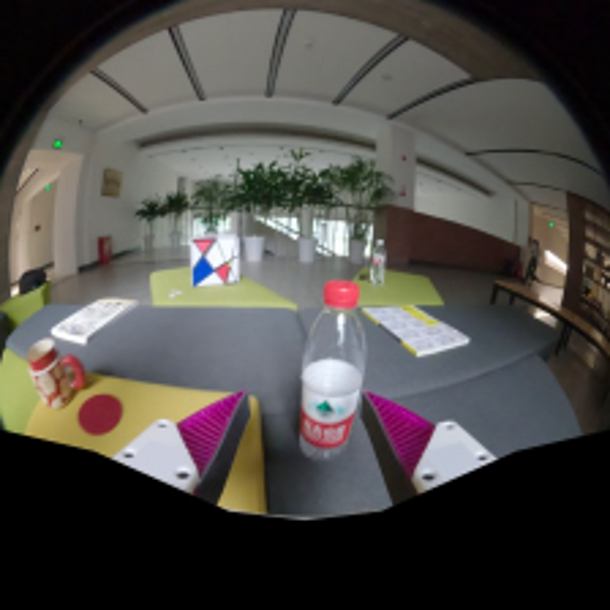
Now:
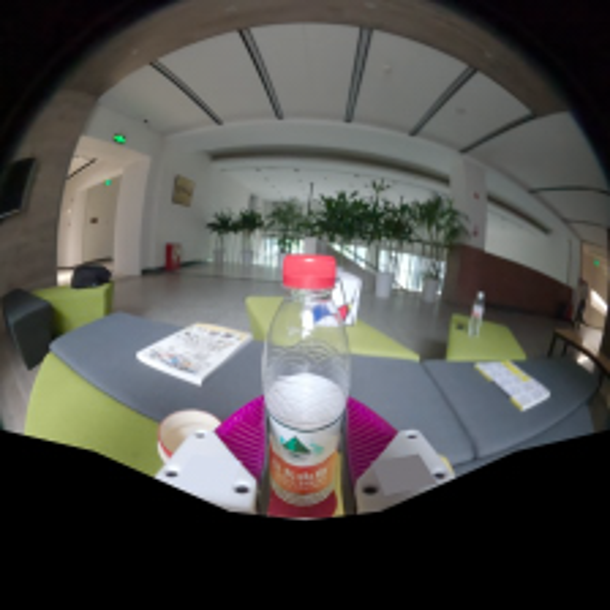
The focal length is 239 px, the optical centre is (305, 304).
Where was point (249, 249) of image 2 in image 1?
[177, 230]
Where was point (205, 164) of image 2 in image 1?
[133, 153]
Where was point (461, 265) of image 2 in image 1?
[389, 226]
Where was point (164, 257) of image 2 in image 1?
[97, 251]
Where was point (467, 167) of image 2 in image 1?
[394, 131]
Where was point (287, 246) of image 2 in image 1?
[214, 224]
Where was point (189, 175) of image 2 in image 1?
[117, 166]
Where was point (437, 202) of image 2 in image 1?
[360, 166]
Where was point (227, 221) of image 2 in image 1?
[154, 207]
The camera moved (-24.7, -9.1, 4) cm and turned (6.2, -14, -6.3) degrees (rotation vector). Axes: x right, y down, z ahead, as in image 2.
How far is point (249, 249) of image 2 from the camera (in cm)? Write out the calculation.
Match in image 1: (177, 230)
Lens distortion: too large to triangulate
Depth ≈ 652.9 cm
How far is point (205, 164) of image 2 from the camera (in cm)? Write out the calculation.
Match in image 1: (133, 153)
Lens distortion: too large to triangulate
Depth ≈ 516.2 cm
